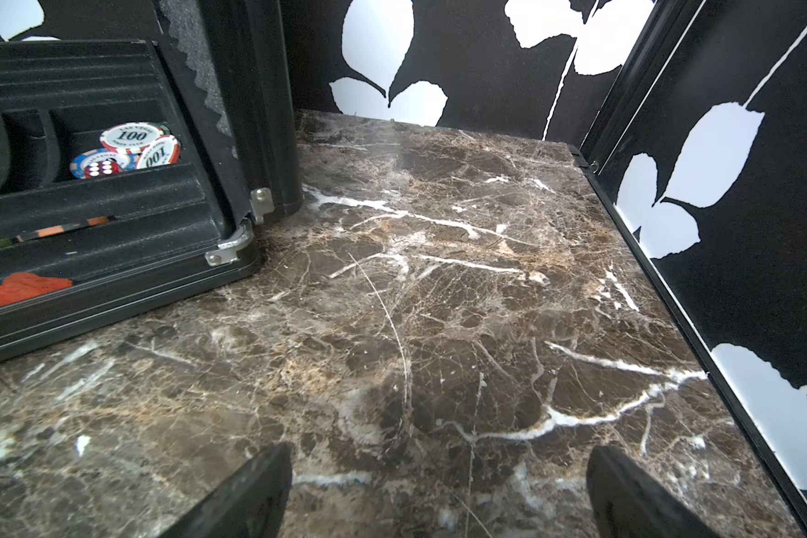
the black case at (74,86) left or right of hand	left
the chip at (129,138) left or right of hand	left
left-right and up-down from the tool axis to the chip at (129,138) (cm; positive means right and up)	[-25, 7]
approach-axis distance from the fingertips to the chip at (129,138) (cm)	20
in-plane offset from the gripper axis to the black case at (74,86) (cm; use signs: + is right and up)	[-32, 11]
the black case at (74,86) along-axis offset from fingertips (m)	0.25
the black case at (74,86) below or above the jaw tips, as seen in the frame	above
